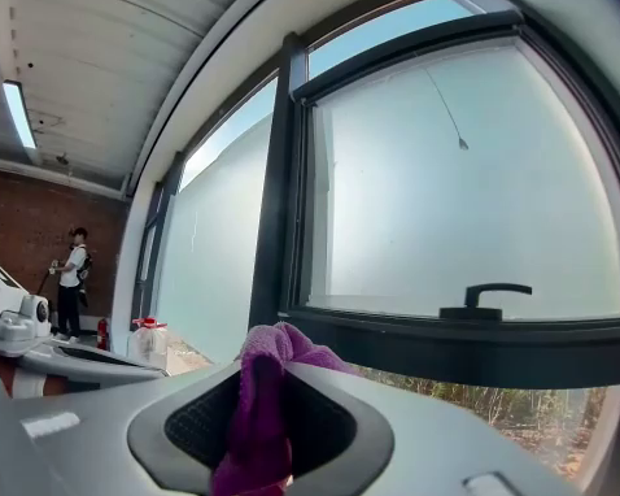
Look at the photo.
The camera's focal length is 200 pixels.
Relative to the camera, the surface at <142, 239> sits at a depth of 2031 millimetres.
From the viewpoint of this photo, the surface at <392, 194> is 492 millimetres away.
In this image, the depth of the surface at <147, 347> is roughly 804 millimetres.
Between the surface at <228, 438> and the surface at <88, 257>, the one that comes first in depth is the surface at <228, 438>.
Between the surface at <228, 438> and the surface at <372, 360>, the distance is 369 millimetres.
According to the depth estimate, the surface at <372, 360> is 367 millimetres from the camera.
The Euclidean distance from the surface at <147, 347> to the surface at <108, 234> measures 2888 millimetres.
